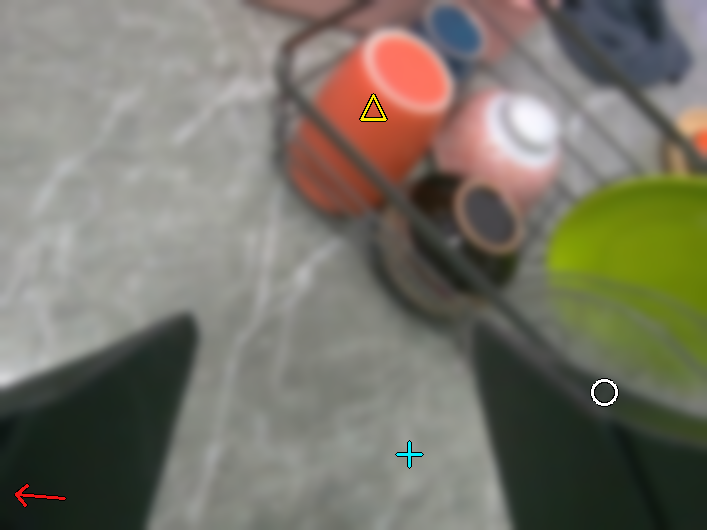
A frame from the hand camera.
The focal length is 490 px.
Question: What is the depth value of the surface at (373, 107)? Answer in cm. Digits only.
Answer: 26.6

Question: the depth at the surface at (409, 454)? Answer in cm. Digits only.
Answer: 32.7

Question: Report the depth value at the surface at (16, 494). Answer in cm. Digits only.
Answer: 7.0

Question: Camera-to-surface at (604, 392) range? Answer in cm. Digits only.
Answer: 9.0

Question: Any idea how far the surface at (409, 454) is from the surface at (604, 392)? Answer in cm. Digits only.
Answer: 26.0

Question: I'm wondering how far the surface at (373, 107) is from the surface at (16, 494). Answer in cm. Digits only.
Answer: 23.9

